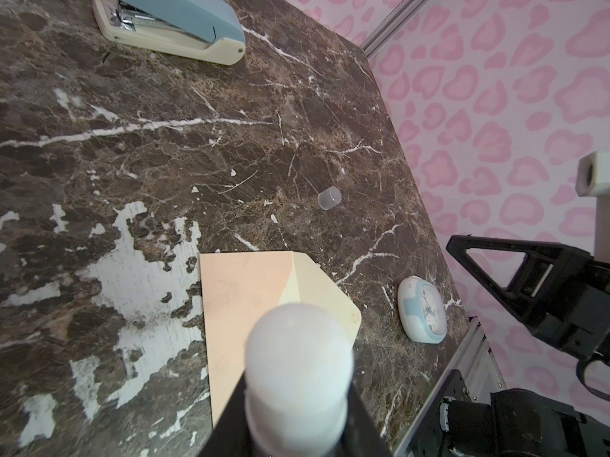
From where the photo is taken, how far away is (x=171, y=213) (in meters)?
0.23

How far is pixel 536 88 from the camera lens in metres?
0.54

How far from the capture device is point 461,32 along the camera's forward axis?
60.3 cm

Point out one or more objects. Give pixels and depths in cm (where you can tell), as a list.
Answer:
- clock (423, 309): 40.6 cm
- clear cap (328, 198)

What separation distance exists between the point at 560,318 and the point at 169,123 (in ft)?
1.19

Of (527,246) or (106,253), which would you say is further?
(527,246)

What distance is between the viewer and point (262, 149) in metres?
0.33

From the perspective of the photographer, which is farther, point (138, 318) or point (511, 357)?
point (511, 357)

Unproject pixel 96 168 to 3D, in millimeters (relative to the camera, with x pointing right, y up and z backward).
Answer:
(-169, 45, -200)

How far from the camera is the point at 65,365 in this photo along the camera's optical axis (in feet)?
0.51

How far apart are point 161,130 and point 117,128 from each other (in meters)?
0.04

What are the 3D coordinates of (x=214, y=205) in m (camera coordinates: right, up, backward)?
(-0.094, 0.022, -0.261)

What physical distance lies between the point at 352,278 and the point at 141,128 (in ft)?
1.00

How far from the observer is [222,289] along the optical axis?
0.780 feet

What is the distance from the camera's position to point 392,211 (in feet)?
1.70

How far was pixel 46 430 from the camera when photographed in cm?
14.3

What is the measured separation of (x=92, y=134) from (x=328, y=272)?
28.1cm

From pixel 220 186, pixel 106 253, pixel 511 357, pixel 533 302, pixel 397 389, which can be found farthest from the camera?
pixel 511 357
